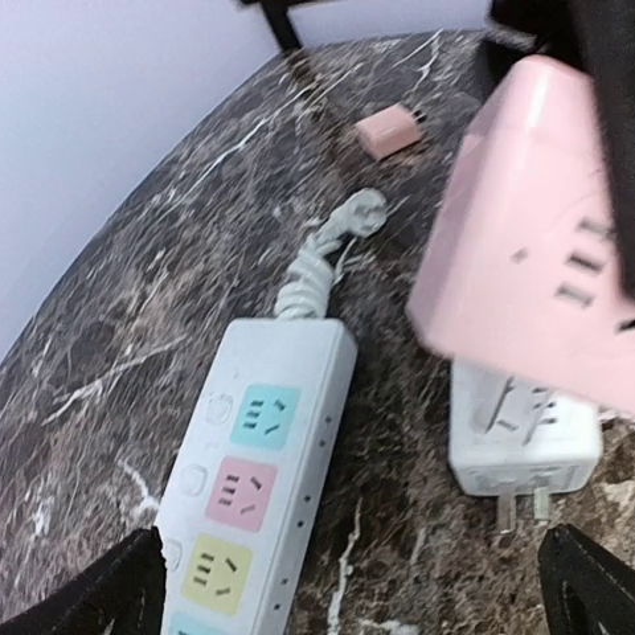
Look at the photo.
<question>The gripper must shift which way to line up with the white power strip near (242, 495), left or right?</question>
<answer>left</answer>
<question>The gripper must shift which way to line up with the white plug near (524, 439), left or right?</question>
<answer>right</answer>
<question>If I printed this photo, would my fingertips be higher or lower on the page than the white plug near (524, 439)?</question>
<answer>lower</answer>
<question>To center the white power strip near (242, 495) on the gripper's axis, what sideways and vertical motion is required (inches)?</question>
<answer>2.1 inches left, then 2.8 inches down</answer>
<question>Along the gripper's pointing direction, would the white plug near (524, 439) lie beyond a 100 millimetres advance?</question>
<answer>nope</answer>
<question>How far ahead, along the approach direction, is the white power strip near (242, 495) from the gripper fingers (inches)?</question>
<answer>around 3.5 inches</answer>
